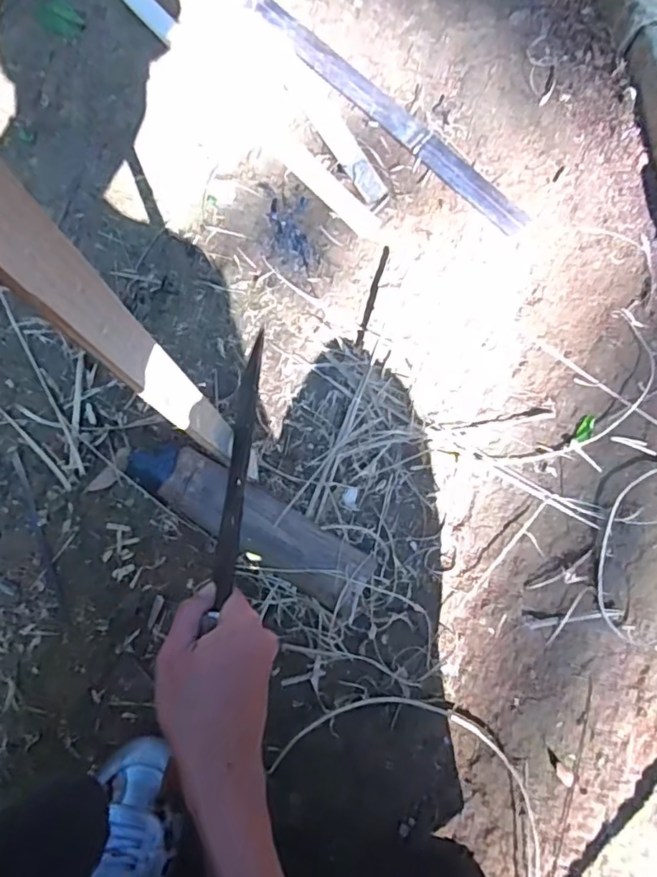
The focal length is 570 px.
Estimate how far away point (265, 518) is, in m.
0.556
